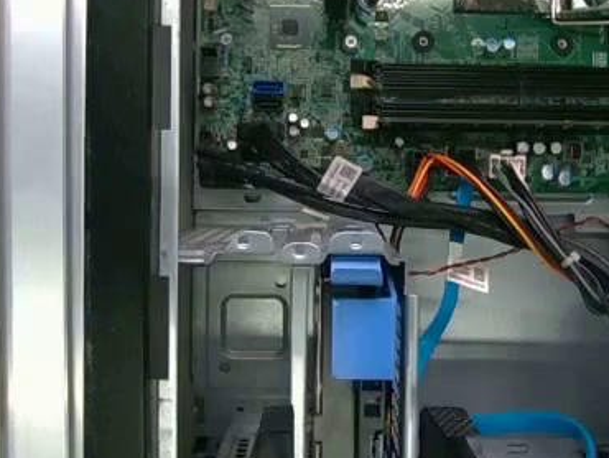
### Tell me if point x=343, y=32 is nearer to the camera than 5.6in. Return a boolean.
False

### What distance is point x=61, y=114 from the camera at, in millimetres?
369

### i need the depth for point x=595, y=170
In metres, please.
0.346

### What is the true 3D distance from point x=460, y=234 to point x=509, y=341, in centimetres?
9.7

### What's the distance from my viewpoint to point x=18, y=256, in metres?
0.375

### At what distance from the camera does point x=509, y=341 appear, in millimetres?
372

